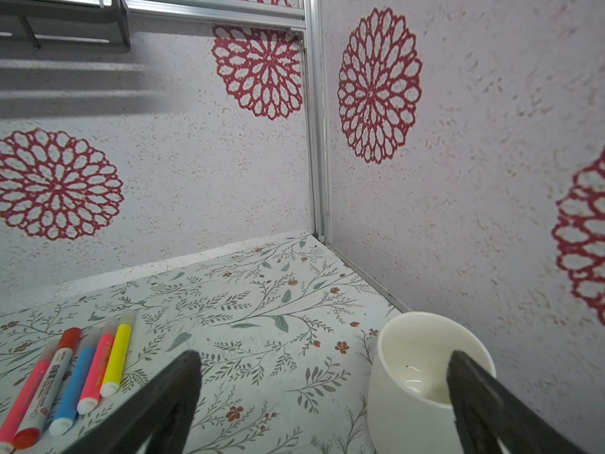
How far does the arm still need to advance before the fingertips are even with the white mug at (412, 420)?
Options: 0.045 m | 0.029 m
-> 0.029 m
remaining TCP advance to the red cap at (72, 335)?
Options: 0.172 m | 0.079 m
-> 0.172 m
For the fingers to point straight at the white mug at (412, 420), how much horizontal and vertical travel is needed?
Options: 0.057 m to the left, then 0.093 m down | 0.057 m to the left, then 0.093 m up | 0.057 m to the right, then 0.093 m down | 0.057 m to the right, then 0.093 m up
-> 0.057 m to the right, then 0.093 m down
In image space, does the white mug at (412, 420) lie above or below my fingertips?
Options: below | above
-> below
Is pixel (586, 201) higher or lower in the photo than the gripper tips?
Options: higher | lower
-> higher
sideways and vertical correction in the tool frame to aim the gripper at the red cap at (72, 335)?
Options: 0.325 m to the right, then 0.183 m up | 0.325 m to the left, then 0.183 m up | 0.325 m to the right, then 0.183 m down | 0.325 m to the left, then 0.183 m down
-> 0.325 m to the left, then 0.183 m down
